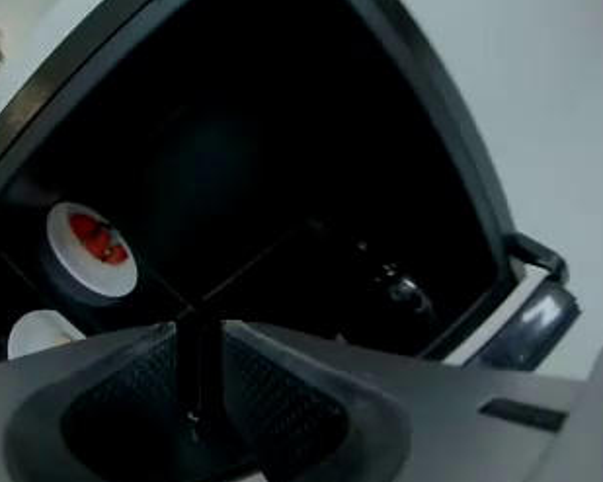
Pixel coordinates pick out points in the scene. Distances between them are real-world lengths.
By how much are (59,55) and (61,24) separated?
0.46 metres

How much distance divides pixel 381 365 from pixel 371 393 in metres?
0.01

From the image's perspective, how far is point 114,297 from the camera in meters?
0.31

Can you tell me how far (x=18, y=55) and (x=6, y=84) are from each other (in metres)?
0.06

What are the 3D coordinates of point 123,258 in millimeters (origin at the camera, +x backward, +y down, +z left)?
(-353, 32, 233)

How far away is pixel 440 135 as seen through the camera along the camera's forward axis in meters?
0.19

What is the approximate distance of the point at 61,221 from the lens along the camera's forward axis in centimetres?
27.5

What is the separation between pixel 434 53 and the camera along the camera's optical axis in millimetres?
167

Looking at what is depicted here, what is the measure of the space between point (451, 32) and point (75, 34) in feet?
2.22

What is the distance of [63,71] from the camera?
10.2cm

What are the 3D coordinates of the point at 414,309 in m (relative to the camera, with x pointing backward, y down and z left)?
(-0.291, 0.064, -0.107)

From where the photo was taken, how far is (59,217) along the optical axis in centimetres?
27.5

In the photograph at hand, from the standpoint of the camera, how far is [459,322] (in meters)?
0.27

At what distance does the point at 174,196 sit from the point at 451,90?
1.290 ft

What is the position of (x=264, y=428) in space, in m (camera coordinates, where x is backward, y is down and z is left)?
(-0.088, 0.058, 0.008)

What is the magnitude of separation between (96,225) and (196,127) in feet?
0.69

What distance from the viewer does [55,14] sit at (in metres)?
0.30

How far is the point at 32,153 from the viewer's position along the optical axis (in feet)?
0.37
